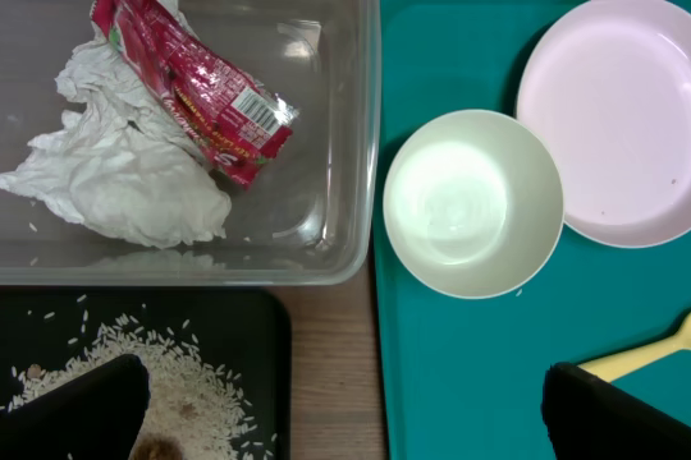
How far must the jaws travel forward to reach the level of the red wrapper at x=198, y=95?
7.3 in
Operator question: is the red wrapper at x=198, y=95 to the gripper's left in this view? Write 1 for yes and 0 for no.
1
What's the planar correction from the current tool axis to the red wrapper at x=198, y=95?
3.4 in to the left, 1.5 in up
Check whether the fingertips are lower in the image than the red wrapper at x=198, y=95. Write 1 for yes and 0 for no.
1
